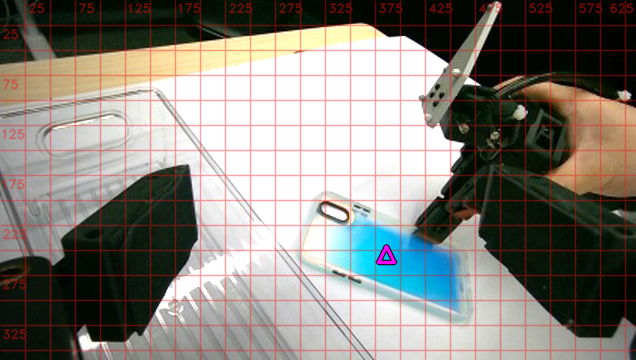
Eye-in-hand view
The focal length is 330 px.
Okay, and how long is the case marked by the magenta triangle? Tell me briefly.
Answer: I'd put the case marked by the magenta triangle at 15 centimetres.
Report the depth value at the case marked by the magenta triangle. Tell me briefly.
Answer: Around 28 centimetres.
